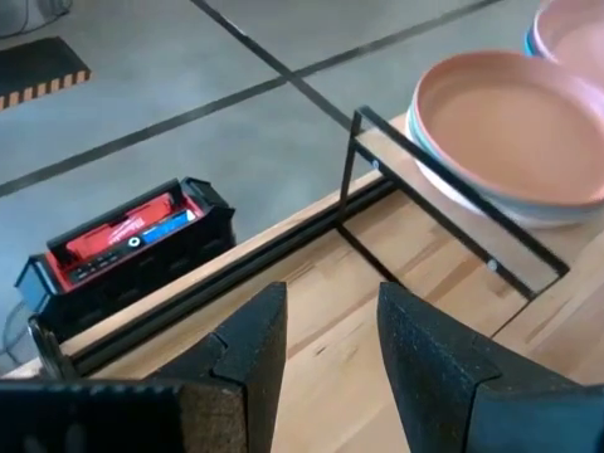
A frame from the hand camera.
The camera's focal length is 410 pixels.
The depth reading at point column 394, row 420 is 0.4 m.
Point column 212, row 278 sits 0.4 m from the camera.
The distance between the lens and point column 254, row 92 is 2.2 m.
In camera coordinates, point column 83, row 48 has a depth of 2.3 m.
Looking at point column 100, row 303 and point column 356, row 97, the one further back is point column 356, row 97.
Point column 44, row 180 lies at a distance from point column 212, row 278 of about 1.6 m.
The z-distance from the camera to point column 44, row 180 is 1.7 m.
